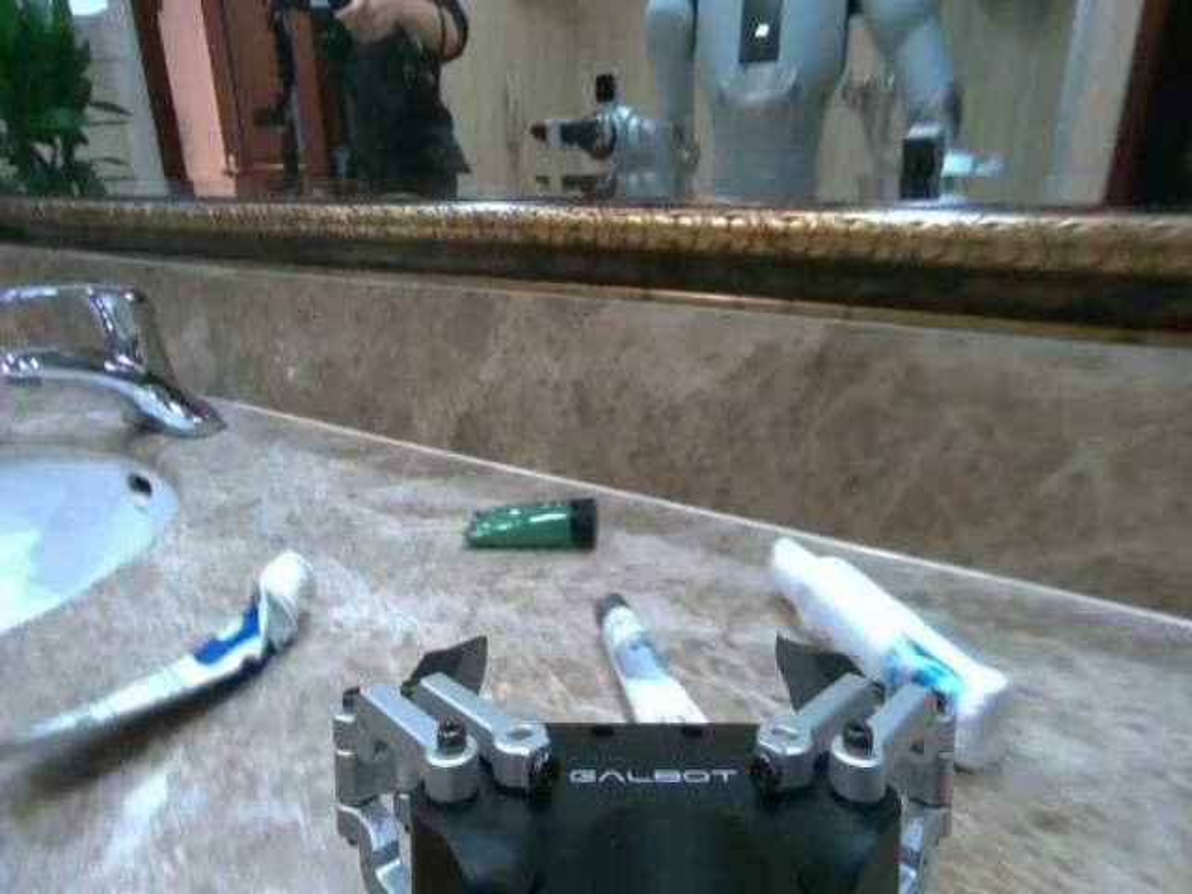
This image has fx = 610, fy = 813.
In the real world, how long is the green stick? (in centimetres) Answer: 9.6 centimetres
Nearer to camera: the flat white tube at (628, 652), or the green stick? Answer: the flat white tube
Can you tell how far the white-and-blue tube at (183, 678) is from the camera? (in centimetres) Answer: 32.3 centimetres
what is distance between the flat white tube at (628, 652) and the white-and-blue tube at (183, 678)
(in centimetres) Answer: 23.9 centimetres
